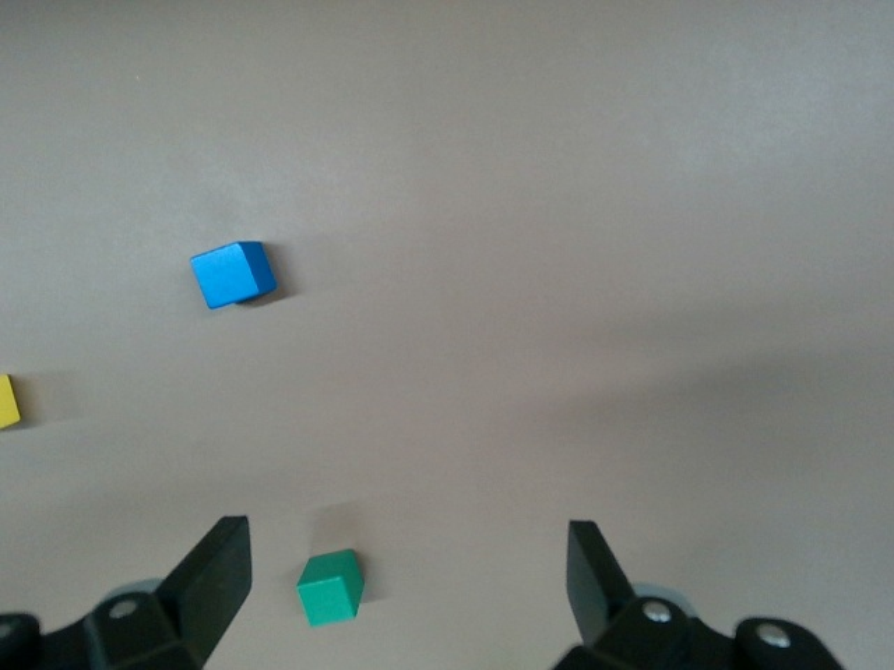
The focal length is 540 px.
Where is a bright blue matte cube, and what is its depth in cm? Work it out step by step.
Location: (233, 272)
Opposite edges: (200, 285), (267, 261)
Size in the image = √((267 - 200)² + (285 - 261)²) = 71 px
Physical size ≈ 6.2 cm
Distance from the camera = focal length · physical size / size in the image = 540 · 6.2 / 71 = 47.2 cm
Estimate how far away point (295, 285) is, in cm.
52.3
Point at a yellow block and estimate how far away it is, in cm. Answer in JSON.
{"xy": [10, 415], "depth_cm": 54.2}
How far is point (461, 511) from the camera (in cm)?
56.4
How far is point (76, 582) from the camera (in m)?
0.59
